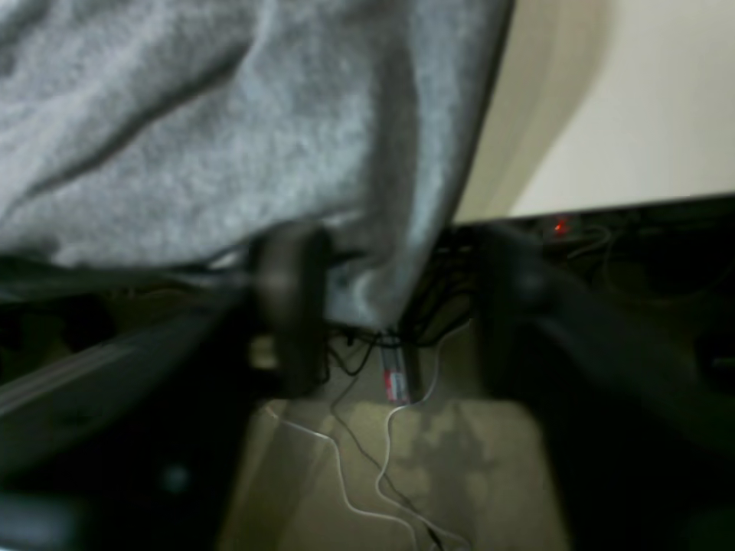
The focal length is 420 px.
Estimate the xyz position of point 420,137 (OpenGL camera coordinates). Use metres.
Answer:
(0.014, 0.036, -0.109)

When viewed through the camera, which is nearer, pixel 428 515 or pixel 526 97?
pixel 526 97

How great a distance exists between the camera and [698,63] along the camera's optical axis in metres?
0.090

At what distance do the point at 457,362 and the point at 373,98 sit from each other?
35.29 inches

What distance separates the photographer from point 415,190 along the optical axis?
113 mm

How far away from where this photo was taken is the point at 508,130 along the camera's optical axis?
4.27 inches

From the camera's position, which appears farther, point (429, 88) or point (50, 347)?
point (50, 347)

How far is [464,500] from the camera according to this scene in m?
1.011

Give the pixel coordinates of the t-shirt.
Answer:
(374, 291)

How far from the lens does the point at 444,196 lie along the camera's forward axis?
0.108 m

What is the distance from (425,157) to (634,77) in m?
0.053

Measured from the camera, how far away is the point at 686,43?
90mm

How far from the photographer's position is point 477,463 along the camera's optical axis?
978 mm

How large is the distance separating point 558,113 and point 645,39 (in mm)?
24

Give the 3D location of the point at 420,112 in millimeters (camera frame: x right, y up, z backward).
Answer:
(14, 42, -107)

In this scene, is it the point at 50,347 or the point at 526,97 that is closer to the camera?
the point at 526,97

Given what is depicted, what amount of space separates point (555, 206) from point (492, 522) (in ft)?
3.628

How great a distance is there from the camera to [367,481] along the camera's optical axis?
3.665ft
